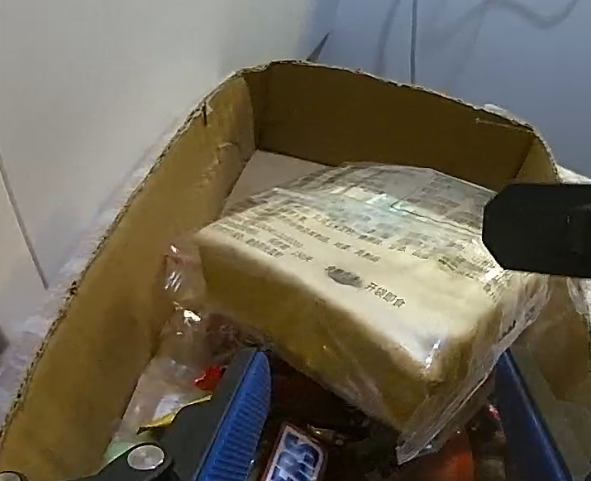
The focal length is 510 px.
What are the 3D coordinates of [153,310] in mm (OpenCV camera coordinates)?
(-59, 29, 204)

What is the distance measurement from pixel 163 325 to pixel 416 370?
13.1 centimetres

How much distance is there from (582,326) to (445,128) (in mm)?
144

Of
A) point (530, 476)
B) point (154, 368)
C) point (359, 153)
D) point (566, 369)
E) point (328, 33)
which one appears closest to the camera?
point (530, 476)

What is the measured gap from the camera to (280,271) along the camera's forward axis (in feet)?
0.488

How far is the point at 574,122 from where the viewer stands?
0.698 meters

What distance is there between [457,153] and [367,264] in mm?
160

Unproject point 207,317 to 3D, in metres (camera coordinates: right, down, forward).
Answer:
(-0.035, 0.030, 0.197)

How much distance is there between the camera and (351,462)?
17.5 centimetres

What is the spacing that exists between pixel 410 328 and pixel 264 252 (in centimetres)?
5.5

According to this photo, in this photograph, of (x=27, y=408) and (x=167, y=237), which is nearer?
(x=27, y=408)

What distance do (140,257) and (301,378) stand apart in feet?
0.248

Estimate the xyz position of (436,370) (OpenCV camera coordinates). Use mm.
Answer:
(32, 31, 114)

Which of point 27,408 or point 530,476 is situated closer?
point 530,476

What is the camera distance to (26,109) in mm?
194

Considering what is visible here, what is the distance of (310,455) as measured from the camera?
0.159m

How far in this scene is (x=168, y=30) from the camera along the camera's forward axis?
0.958 feet

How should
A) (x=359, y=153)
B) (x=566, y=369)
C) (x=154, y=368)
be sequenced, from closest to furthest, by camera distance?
(x=566, y=369) → (x=154, y=368) → (x=359, y=153)

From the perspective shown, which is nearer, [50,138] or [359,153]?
[50,138]

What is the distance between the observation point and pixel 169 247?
214mm

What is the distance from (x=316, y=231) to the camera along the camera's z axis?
16.0 cm

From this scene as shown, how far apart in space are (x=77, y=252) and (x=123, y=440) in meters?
0.117

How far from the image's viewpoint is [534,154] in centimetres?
24.9
